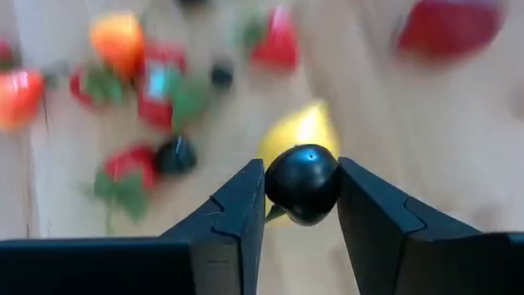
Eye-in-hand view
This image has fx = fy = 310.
If depth is the z coordinate along the optical axis, pointing away from the lens, is the depth of the dark round berry at <302, 182> higher than that of the yellow lemon at <299, 134>?
Options: no | yes
=> no
If a background remover erased everything farther away than the nearer of the dark round berry at <302, 182> and the yellow lemon at <299, 134>, would the dark round berry at <302, 182> survive?
Options: yes | no
=> yes
